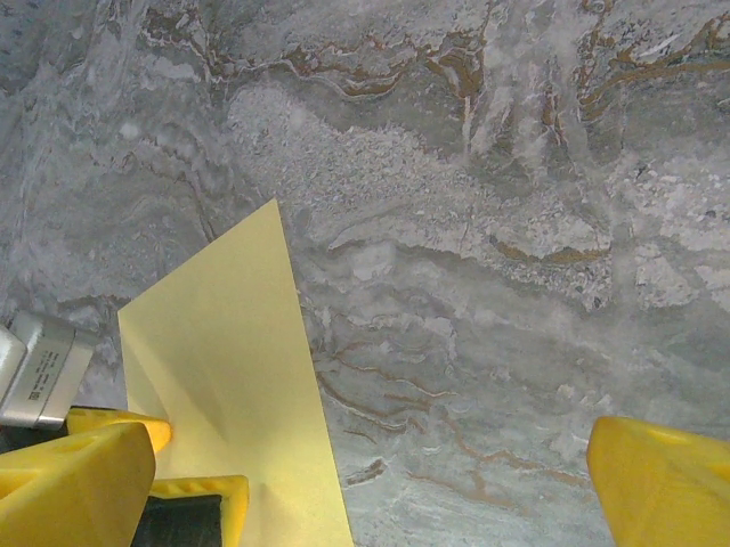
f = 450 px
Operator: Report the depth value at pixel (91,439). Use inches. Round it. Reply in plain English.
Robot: The estimated depth of pixel (91,439) from the camera is 3 inches.
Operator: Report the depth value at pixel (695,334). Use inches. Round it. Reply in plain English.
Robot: The estimated depth of pixel (695,334) from the camera is 5 inches.
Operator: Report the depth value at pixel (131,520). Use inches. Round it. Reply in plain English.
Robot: The estimated depth of pixel (131,520) from the camera is 3 inches.
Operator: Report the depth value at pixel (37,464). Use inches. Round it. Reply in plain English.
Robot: The estimated depth of pixel (37,464) from the camera is 3 inches.
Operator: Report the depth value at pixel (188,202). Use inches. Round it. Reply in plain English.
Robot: The estimated depth of pixel (188,202) from the camera is 12 inches.
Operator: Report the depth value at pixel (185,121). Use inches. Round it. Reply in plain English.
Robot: The estimated depth of pixel (185,121) from the camera is 12 inches.
